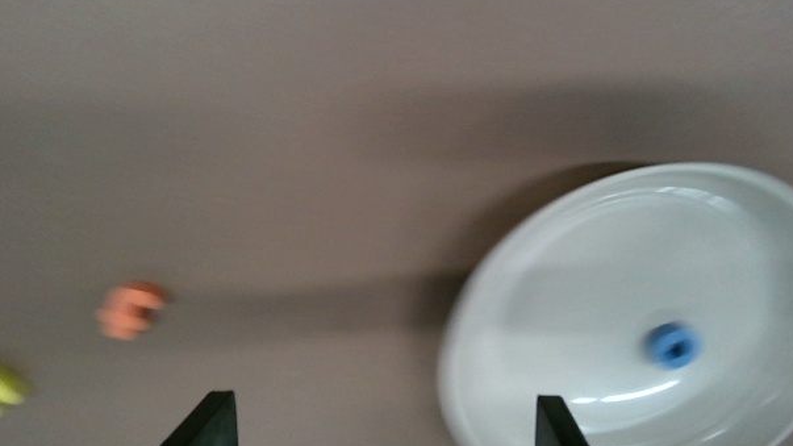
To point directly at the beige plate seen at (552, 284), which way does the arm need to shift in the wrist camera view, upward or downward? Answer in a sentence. To face the beige plate seen at (552, 284) head-on, the arm should shift in its camera frame up.
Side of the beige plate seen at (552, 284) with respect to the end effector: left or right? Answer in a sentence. Aligning the TCP with the beige plate seen at (552, 284) requires a shift to the right.
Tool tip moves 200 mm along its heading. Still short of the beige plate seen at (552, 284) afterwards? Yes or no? no
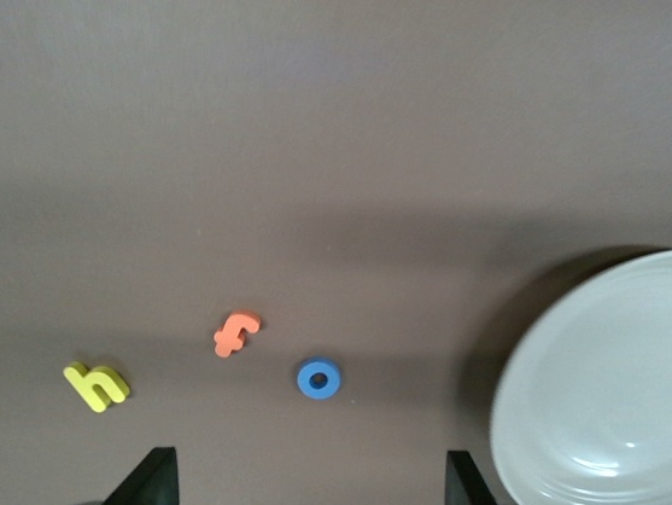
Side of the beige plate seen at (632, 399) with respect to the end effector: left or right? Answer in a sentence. Aligning the TCP with the beige plate seen at (632, 399) requires a shift to the right.
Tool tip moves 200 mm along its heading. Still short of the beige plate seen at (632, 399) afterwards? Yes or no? no
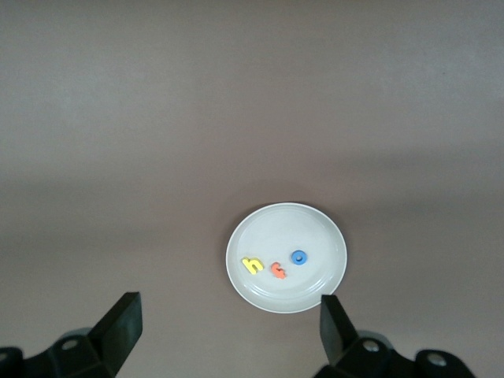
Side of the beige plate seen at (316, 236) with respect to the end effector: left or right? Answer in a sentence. Aligning the TCP with the beige plate seen at (316, 236) requires a shift to the right.
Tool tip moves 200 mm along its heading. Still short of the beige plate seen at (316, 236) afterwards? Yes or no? yes
